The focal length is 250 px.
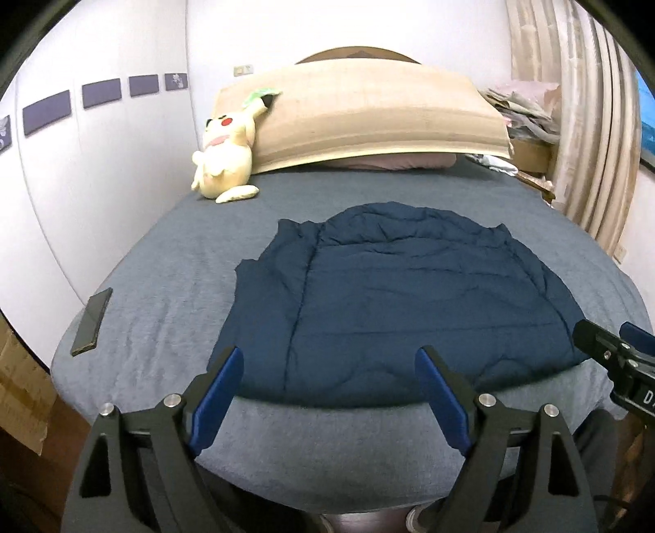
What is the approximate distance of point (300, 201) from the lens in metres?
0.616

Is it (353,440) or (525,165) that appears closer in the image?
(353,440)

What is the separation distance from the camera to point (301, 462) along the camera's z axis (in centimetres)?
17.9

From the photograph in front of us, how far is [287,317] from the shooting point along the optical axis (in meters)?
0.247

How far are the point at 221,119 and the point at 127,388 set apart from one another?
0.785 m

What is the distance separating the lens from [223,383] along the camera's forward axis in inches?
3.37

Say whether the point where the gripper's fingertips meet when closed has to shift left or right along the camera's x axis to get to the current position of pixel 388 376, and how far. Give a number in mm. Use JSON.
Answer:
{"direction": "right", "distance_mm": 53}

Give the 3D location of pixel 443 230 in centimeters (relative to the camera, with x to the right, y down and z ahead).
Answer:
(17.2, -7.5, 33.5)

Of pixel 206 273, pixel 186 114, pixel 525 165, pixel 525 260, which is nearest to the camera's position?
pixel 525 260

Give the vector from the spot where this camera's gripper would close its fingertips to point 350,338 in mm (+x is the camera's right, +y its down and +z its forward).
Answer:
(22, 17, 91)

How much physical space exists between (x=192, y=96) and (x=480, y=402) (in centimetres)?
231.0

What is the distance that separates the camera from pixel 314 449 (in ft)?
0.620

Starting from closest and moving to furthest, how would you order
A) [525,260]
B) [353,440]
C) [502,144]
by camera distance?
[353,440]
[525,260]
[502,144]

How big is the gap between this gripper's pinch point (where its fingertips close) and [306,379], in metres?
0.089

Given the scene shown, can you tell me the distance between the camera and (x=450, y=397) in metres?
0.072

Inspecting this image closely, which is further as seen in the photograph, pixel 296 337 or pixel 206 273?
pixel 206 273

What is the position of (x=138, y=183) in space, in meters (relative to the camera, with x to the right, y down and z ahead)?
(-1.098, -0.569, 1.085)

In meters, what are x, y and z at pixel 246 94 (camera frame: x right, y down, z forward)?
(-0.316, -0.744, 0.759)

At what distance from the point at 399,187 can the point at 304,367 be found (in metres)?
0.634

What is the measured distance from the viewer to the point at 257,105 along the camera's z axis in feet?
2.219

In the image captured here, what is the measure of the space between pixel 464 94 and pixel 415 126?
332 mm

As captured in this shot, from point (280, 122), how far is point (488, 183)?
0.811 m

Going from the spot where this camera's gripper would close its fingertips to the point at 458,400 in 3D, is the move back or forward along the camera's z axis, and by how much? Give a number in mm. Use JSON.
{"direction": "back", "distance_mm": 61}

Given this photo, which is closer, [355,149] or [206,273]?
[206,273]

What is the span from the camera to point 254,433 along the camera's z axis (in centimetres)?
20.0

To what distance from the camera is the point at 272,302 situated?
0.264 metres

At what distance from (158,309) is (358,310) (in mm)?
327
